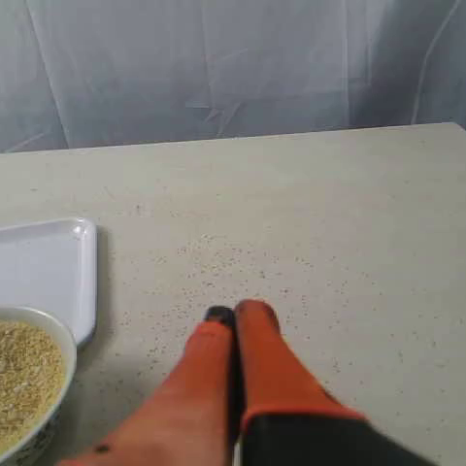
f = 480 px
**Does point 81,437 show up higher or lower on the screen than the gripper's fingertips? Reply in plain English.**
Point 81,437 is lower in the frame.

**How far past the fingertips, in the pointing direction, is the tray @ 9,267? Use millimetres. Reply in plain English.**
Looking down the gripper's axis, the fingertips are behind the tray @ 9,267 by 299 mm.

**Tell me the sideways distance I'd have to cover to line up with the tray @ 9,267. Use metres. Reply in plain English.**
The lateral move that lines the hand up with the tray @ 9,267 is 0.20 m to the left.

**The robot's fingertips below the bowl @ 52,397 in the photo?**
No.

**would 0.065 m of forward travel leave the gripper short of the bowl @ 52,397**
Yes

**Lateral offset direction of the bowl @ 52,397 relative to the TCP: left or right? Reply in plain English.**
To bring the tool in line with the bowl @ 52,397, nudge it left.

